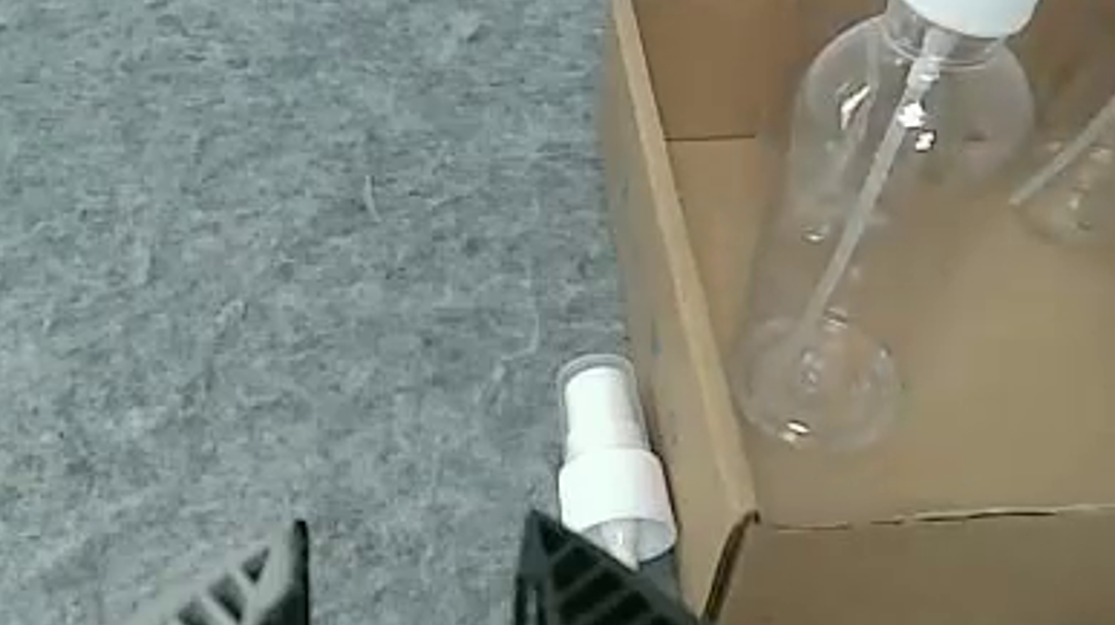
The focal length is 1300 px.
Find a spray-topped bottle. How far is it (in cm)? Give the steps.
Location: (911, 108)
Endpoints: (839, 38), (1026, 127)
Size in pixels = sqrt((1026 - 839)^2 + (127 - 38)^2) = 207 px
Physical size ≈ 3.6 cm
Distance = focal length * physical size / size in pixels = 1300 * 3.6 / 207 = 22.6 cm
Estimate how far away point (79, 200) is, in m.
0.354
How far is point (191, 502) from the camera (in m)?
0.288
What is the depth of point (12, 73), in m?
0.391
